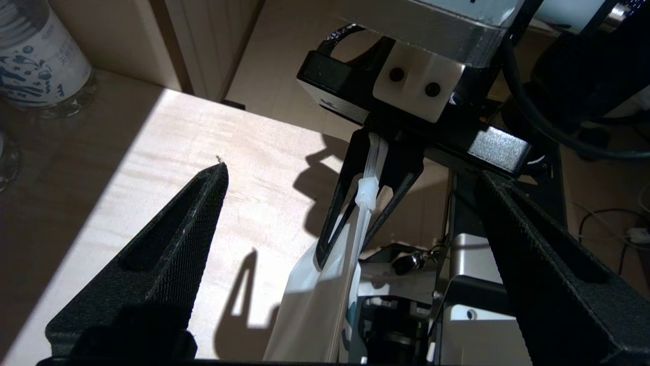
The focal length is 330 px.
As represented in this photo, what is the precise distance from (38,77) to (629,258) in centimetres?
170.1

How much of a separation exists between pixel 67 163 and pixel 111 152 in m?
0.034

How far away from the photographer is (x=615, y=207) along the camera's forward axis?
51.43 inches

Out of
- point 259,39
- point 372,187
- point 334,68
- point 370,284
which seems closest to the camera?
point 372,187

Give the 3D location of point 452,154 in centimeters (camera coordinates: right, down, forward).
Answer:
(5.6, -1.5, 14.6)

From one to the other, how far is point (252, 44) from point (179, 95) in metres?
1.242

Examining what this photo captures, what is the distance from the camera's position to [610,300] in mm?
71

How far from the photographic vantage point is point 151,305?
0.070 meters

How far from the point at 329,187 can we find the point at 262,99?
3.651 feet

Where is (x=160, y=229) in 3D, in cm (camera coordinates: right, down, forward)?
(-4.3, 1.0, 8.6)

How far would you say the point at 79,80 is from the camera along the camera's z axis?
0.272 metres

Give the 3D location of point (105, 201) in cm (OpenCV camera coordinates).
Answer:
(-17.7, 1.0, 26.4)

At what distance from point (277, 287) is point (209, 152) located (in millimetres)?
133

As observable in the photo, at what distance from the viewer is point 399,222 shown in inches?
43.32

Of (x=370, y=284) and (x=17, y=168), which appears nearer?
(x=17, y=168)

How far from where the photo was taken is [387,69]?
138 mm

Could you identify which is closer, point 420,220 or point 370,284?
point 370,284

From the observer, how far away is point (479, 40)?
2.94 inches

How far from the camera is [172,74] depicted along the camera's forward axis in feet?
0.965

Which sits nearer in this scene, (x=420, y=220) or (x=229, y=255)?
(x=229, y=255)

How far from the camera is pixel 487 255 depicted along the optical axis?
0.387 metres

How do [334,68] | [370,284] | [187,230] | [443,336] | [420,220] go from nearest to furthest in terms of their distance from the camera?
[187,230]
[334,68]
[443,336]
[370,284]
[420,220]

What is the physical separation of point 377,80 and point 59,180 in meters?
0.272
